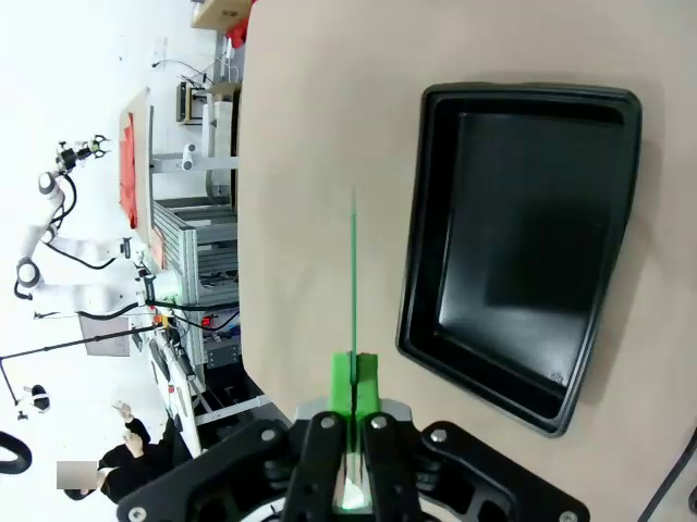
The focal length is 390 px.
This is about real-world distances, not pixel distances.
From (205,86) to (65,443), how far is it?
10.451 feet

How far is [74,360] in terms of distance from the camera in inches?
93.31

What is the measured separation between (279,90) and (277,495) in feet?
1.45

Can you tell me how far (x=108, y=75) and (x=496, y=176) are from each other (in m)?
3.09

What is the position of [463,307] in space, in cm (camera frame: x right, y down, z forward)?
(8.3, 2.5, 27.0)

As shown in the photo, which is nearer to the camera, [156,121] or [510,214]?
[510,214]

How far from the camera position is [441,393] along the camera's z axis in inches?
11.68

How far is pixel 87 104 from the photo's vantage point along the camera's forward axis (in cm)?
222.6

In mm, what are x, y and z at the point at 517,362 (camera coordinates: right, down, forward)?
(113, 61, 238)

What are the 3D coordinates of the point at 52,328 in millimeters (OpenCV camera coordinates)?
(-2211, 427, 2303)

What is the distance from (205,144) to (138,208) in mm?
671

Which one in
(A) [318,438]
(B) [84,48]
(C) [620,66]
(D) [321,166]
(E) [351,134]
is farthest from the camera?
(B) [84,48]

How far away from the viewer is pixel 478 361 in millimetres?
256

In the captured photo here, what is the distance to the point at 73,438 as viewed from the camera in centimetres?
249.2

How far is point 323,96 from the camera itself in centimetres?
36.4

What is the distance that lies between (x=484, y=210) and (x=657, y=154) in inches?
4.74

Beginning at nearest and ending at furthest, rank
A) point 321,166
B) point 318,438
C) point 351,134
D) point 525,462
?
1. point 318,438
2. point 525,462
3. point 351,134
4. point 321,166

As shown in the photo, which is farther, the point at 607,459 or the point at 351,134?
the point at 351,134

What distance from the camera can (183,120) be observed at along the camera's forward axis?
8.542 feet

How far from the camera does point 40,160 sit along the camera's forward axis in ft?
6.93

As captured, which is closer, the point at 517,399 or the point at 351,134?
the point at 517,399

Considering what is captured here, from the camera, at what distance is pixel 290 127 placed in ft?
1.38

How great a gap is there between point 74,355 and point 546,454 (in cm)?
308.5
